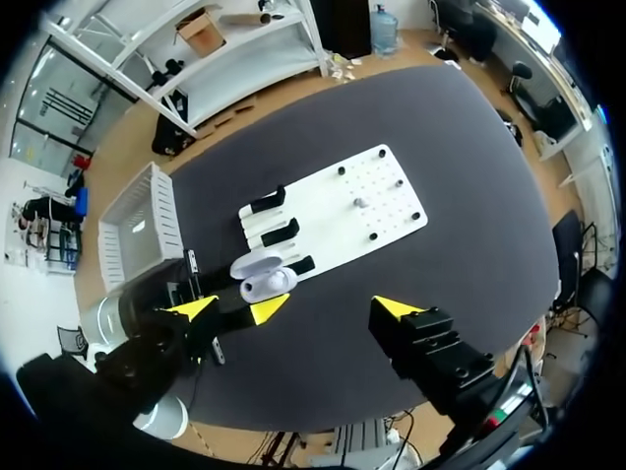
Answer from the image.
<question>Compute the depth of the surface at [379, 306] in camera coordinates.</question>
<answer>0.096 m.</answer>
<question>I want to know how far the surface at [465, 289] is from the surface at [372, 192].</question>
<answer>0.239 m.</answer>
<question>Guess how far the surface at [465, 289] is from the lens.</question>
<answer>0.283 m.</answer>
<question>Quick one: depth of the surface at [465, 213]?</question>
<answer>0.298 m.</answer>
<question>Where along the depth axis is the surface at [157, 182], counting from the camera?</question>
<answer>0.368 m.</answer>
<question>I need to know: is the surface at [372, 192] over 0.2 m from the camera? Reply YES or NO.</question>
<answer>YES.</answer>
